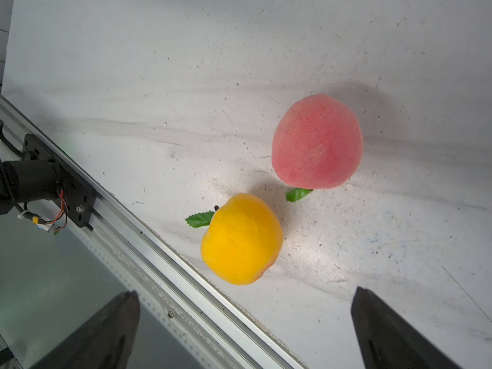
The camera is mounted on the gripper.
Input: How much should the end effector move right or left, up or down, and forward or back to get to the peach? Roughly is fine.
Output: Right 5 centimetres, up 4 centimetres and forward 9 centimetres.
